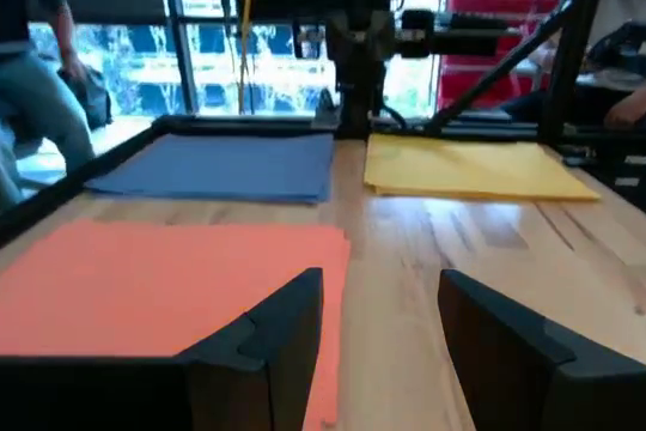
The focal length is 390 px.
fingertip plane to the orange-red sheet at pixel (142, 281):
18.8 centimetres
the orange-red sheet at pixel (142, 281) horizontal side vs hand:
left
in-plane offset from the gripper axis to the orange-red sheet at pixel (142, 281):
18.2 centimetres to the left / 10.4 centimetres down
